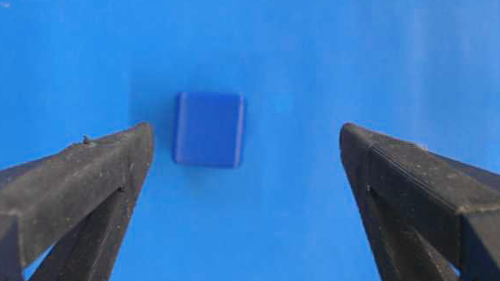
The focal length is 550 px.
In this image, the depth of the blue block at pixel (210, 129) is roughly 30 centimeters.
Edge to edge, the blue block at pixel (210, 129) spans 4 centimeters.
